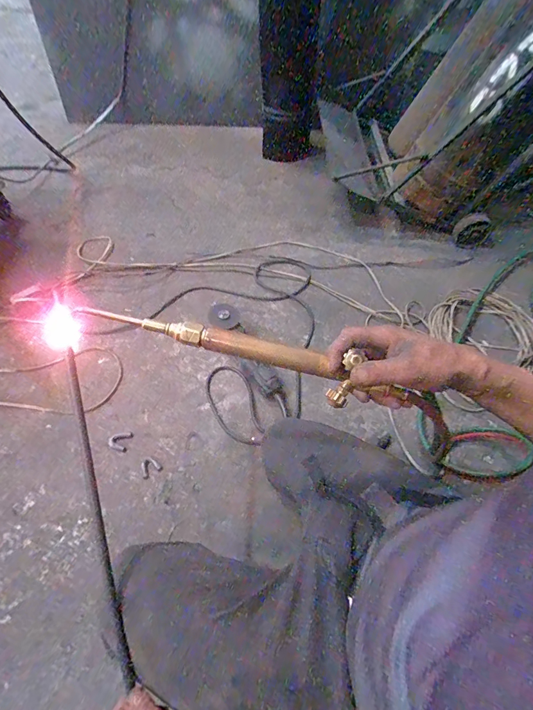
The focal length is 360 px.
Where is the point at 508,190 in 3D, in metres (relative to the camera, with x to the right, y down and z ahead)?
(0.738, -0.501, 1.108)

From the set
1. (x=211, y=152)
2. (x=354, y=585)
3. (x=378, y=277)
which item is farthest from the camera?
(x=211, y=152)

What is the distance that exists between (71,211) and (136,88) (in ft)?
2.213

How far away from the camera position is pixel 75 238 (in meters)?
1.268

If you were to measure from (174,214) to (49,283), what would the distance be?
1.573ft

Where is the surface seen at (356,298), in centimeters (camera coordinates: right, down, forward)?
(27.8, -17.7, 112.8)

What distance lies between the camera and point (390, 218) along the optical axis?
125.5 centimetres

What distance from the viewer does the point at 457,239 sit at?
49.41 inches

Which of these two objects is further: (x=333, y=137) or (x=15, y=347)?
(x=333, y=137)

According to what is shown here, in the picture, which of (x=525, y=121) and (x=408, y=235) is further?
(x=408, y=235)

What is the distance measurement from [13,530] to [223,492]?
42.5cm

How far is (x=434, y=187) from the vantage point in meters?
1.128

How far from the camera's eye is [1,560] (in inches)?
27.69

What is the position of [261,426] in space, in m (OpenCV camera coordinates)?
(-0.012, 0.171, 0.869)

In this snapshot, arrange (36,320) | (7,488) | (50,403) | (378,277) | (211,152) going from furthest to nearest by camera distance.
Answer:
(211,152), (378,277), (36,320), (50,403), (7,488)

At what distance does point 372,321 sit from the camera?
106.0 centimetres

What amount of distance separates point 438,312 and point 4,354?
120.9 centimetres

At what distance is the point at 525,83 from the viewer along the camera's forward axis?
35.05 inches

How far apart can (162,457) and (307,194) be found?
3.331 feet

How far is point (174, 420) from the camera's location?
0.885m

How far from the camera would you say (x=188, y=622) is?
447 millimetres

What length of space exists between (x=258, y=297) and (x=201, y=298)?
0.563 feet

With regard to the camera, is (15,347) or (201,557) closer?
(201,557)
